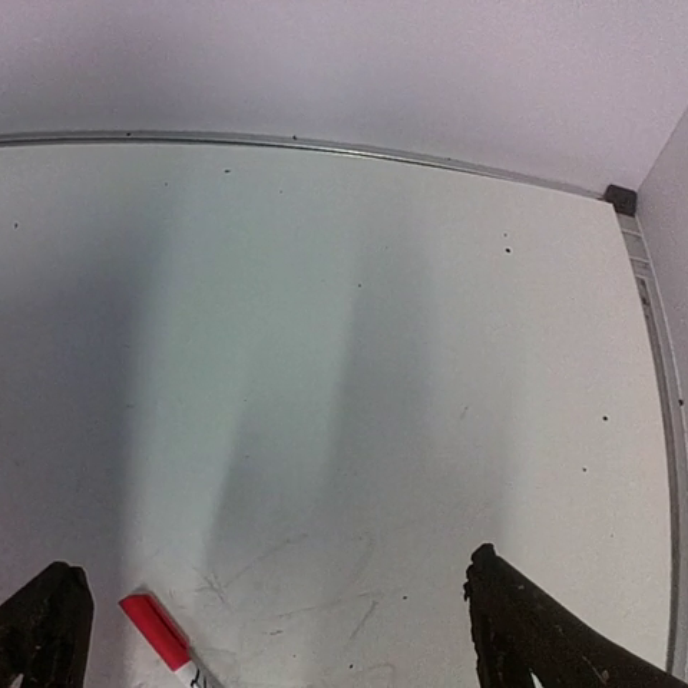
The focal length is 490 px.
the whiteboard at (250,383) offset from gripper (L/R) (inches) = left: 0.6
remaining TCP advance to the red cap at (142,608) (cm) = 6.7
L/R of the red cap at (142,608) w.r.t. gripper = left
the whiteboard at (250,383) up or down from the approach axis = down
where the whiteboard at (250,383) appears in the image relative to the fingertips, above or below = above
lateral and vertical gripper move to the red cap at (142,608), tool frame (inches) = left: 2.5 / down: 4.5
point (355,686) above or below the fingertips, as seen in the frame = below
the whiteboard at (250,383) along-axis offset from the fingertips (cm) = 17.0
